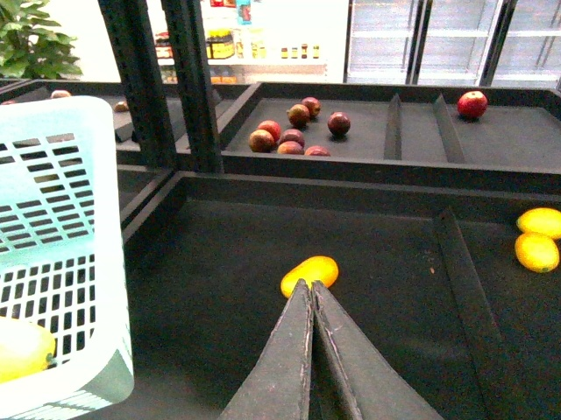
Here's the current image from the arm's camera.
Input: If I'm looking through this camera, how far away is the divider at (x=465, y=290) in millimeters?
Output: 603 millimetres.
